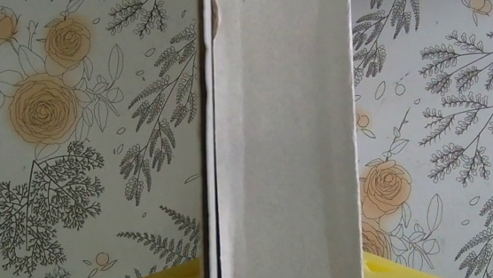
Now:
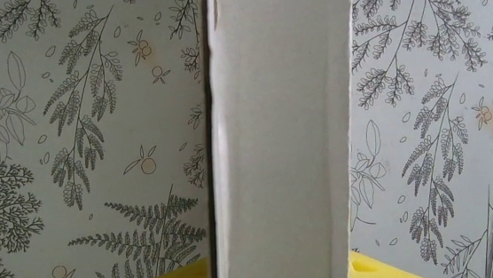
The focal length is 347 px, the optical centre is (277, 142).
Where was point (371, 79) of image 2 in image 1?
[447, 153]
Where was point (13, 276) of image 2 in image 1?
[62, 250]
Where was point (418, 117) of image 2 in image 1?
[486, 204]
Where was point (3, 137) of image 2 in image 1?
[87, 119]
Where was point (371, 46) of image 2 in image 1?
[455, 120]
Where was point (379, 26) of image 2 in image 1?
[469, 102]
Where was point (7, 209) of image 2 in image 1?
[73, 186]
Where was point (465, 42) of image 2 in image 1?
out of view
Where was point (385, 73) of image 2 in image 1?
[463, 150]
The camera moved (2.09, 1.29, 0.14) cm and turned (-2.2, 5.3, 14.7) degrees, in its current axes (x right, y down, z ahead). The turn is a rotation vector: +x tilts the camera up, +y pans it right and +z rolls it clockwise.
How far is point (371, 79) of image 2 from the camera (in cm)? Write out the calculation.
In image 1: (447, 153)
Lens distortion: small
Corrected for the turn = (447, 153) rotated by (2.2, -5.3, -14.7) degrees = (405, 102)
Disparity in x = 405 − 371 = 34 px
Pixels from centre = 405 − 277 = 128 px
Depth = (focal length × move right − pixels from centre × move ahead) ÷ disparity = (347 × 2.09 − 128 × 0.14) ÷ 34 = (725.23 − 17.92) ÷ 34 = 707.31 ÷ 34 = 20.8 cm
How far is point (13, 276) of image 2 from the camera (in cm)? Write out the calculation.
In image 1: (62, 250)
Lens distortion: small
Corrected for the turn = (62, 250) rotated by (2.2, -5.3, -14.7) degrees = (54, 299)
Disparity in x = 54 − 13 = 41 px
Pixels from centre = 54 − 277 = -223 px
Depth = (focal length × move right − pixels from centre × move ahead) ÷ disparity = (347 × 2.09 − (-223) × 0.14) ÷ 41 = (725.23 − (-31.22)) ÷ 41 = 756.45 ÷ 41 = 18.5 cm
